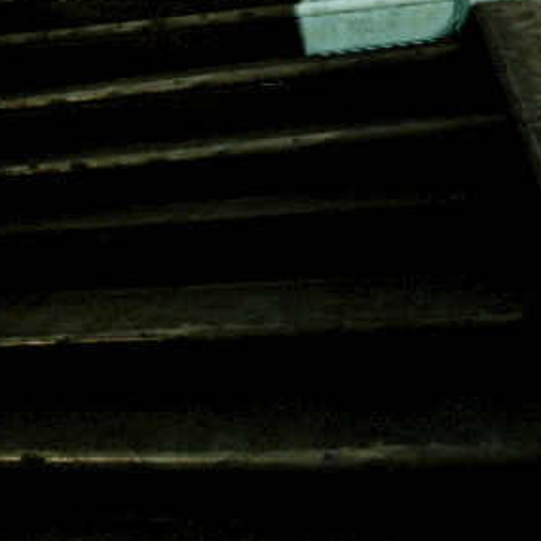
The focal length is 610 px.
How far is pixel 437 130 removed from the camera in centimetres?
227

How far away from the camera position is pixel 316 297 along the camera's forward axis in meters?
2.11

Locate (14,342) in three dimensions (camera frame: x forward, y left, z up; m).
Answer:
(1.97, 0.86, -0.24)

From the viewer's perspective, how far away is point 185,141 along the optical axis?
94.8 inches

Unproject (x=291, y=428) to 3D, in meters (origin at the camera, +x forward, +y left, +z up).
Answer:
(1.88, -0.04, -0.43)

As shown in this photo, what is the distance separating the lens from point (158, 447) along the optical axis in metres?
1.84

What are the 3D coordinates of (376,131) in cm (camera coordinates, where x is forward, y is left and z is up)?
(228, -37, 52)

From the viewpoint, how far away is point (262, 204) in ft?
7.52

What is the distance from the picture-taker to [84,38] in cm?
262

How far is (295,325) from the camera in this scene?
6.43 feet

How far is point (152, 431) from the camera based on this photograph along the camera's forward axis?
6.19 feet

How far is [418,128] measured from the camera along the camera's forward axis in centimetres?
227
